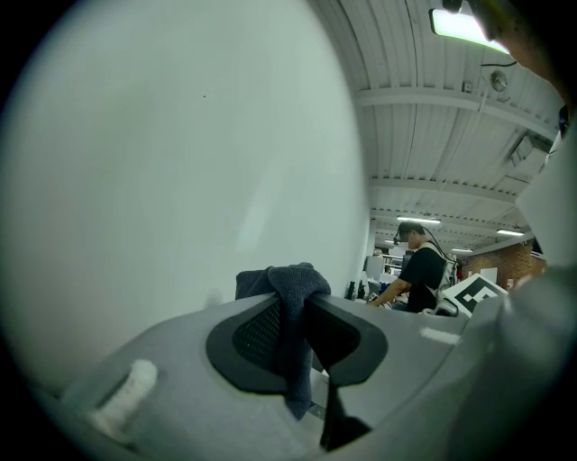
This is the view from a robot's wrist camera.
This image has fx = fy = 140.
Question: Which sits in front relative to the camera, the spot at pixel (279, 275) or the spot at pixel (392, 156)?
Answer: the spot at pixel (279, 275)

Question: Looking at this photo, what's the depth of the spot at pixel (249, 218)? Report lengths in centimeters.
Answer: 19.2 centimeters

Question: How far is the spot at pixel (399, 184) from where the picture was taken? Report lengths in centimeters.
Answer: 222.2 centimeters

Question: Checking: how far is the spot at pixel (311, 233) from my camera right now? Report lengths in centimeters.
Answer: 37.2 centimeters

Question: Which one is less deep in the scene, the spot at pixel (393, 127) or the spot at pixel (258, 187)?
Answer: the spot at pixel (258, 187)

